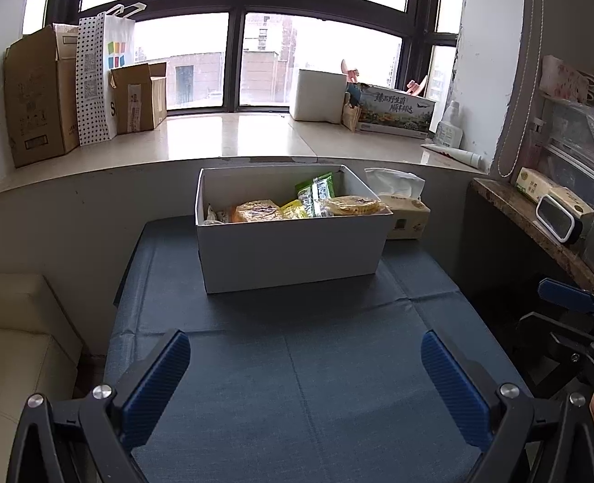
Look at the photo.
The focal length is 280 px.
> How far does the surface at 192,453 lie from the point of view of this shot in mm? Roughly is fine. Use a full sentence.
The surface at 192,453 lies at roughly 216 mm from the camera.
> How far does the surface at 192,453 sit from the surface at 195,231 in mm? Roughly is fine. Use a full sentence.
Going straight from the surface at 195,231 to the surface at 192,453 covers 413 mm.
> Report the depth value at the surface at 433,274. Measure in mm. Roughly is fine. Use a full sentence.
The range from the camera to the surface at 433,274 is 490 mm.
> Measure the surface at 257,194 to the surface at 482,167, straight line. Measure in mm. Roughly is fine. Use a full sentence.
The real-world distance between the surface at 257,194 and the surface at 482,167 is approximately 683 mm.
> The surface at 482,167 closer than the surface at 257,194? Return a boolean.
false
> Find the distance between the surface at 433,274 and the surface at 248,164. Measure in mm. Roughly is fine. Use a full sentence.
The actual distance between the surface at 433,274 and the surface at 248,164 is close to 423 mm.
> Let me know the depth of the surface at 248,164. Measure in mm. Roughly is fine. Tell me briefly.
The depth of the surface at 248,164 is 552 mm.
> Give me the range from the camera to the surface at 152,111. Measure in mm. Roughly is fine. Use a full sentence.
Seen from the camera, the surface at 152,111 lies at a depth of 697 mm.
